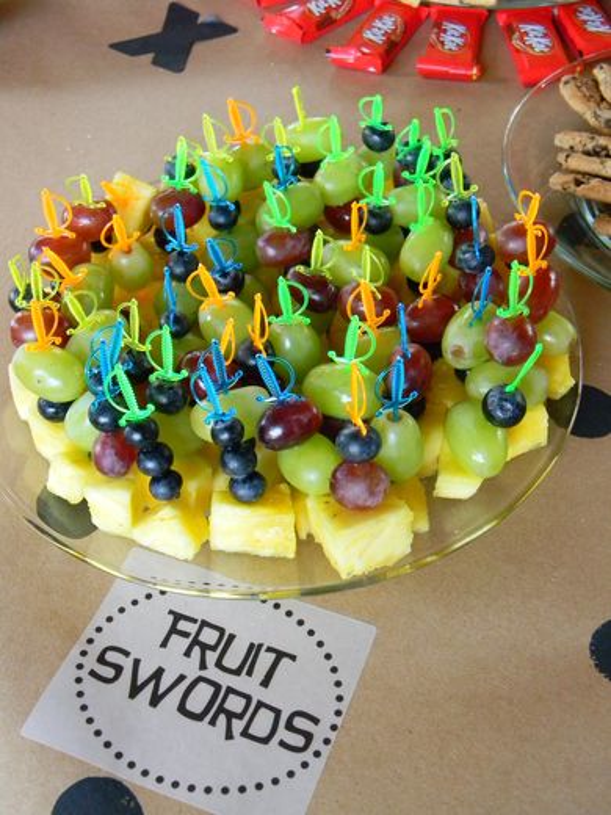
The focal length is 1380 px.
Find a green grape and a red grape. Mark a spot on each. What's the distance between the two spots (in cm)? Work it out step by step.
Green grape: pixel (506, 376), depth ~ 47.7 cm
Red grape: pixel (289, 423), depth ~ 45.1 cm
Difference across the image ~ 7.7 cm
Depth difference = 47.7 - 45.1 = 2.6 cm
Distance = sqrt(difference across the image**2 + depth difference**2) = sqrt(7.7**2 + 2.6**2) = 8.1 cm
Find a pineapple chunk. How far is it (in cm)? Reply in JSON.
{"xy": [361, 533], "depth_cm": 45.3}
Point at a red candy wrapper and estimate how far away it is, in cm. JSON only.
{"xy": [533, 43], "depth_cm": 71.4}
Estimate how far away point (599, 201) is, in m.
0.584
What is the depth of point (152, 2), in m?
0.790
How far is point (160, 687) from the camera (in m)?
0.475
